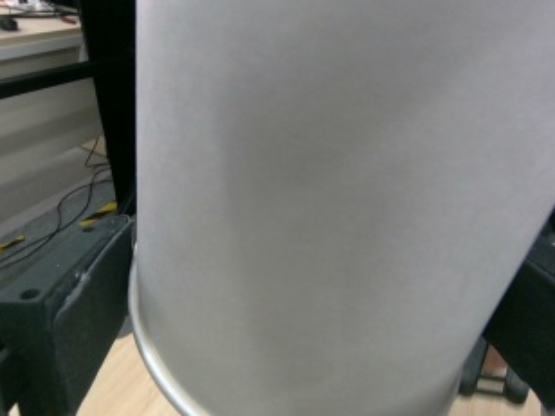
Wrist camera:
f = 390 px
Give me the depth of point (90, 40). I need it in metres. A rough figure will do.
Around 1.20 metres.
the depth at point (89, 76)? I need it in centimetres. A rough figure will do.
I'd estimate 117 centimetres.
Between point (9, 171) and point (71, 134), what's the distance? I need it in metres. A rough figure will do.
They're about 0.32 metres apart.
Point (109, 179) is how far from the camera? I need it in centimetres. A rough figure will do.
Its depth is about 210 centimetres.
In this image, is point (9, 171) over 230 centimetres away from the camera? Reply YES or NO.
NO.
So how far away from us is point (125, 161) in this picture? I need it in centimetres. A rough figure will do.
I'd estimate 156 centimetres.
